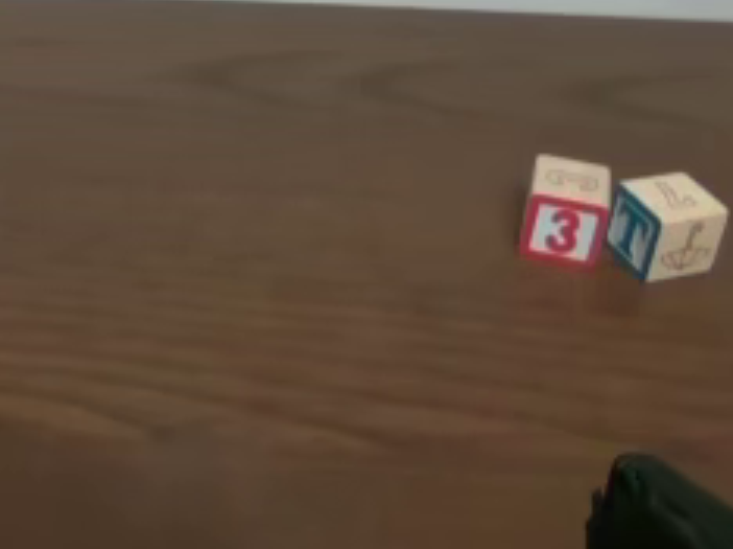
**How wide does the red-faced cube at pixel x=571, y=183 measure? I need it in centimetres. Digits only.**
3.0

**i need the depth for the red-faced cube at pixel x=571, y=183
I need it in centimetres. Digits only.**
39.9

